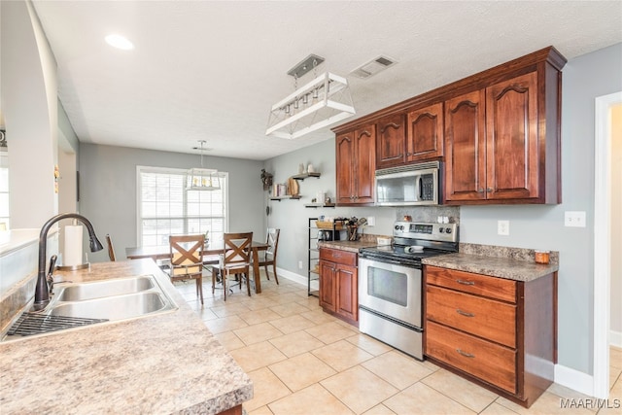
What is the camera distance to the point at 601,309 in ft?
6.95

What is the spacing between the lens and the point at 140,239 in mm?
5363

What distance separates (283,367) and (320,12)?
255cm

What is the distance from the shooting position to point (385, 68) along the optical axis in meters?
2.36

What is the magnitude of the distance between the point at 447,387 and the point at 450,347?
29cm

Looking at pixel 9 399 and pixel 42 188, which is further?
pixel 42 188

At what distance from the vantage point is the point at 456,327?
2.36 meters

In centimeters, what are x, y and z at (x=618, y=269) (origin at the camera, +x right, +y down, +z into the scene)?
(288, 58, 287)

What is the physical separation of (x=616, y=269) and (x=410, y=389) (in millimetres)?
2367

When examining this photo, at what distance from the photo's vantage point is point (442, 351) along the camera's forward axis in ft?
8.07

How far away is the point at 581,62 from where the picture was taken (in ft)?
7.22

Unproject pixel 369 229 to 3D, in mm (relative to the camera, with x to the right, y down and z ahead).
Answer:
(779, 296, 4059)

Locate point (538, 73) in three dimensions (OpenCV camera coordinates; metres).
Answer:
(1.59, -0.94, 2.14)

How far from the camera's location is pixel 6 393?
2.32ft

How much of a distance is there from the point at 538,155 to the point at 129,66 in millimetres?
3047

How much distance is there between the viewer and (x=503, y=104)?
7.59 feet

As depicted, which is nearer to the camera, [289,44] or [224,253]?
[289,44]

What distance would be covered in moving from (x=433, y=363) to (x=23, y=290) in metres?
2.76

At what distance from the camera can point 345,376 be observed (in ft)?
7.86

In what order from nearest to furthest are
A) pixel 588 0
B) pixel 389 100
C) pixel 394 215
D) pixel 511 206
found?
pixel 588 0
pixel 511 206
pixel 389 100
pixel 394 215

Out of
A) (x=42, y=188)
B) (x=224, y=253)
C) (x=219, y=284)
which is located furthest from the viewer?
(x=219, y=284)

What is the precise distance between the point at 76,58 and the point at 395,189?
2.85 m

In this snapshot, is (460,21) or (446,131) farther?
(446,131)
